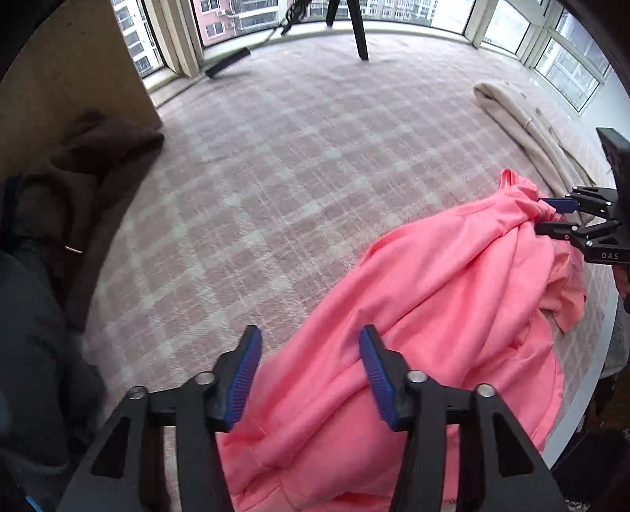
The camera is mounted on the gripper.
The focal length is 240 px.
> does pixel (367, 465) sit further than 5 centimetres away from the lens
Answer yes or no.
Yes
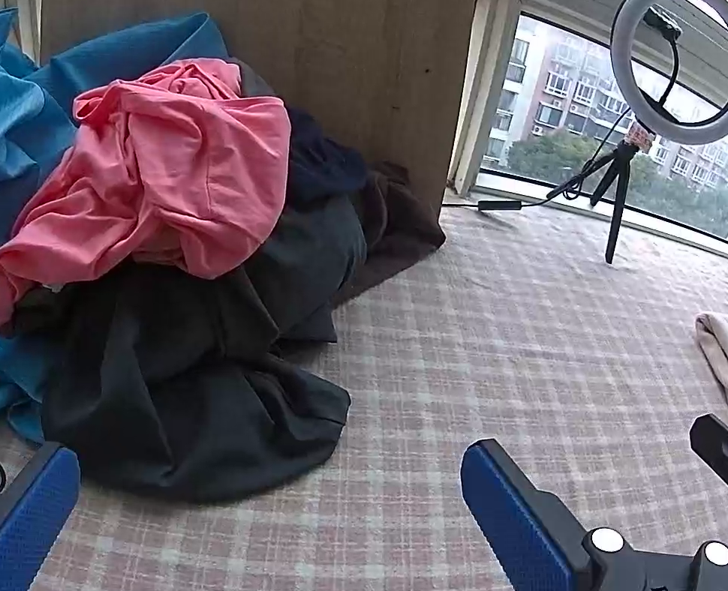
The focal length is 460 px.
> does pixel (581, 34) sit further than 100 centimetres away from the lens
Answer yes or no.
No
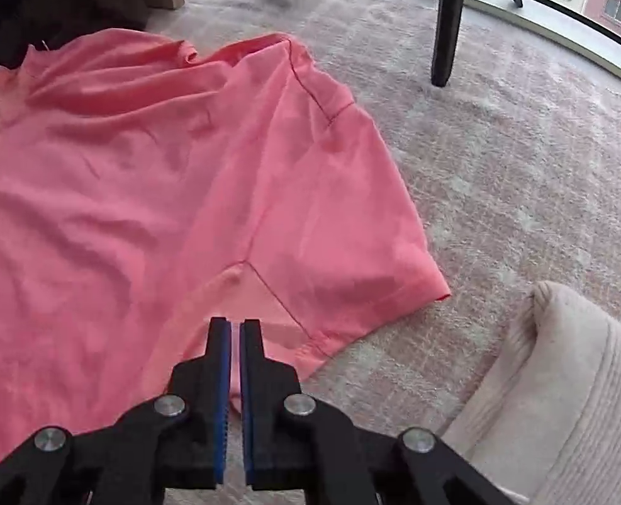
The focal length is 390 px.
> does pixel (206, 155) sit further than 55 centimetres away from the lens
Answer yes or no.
No
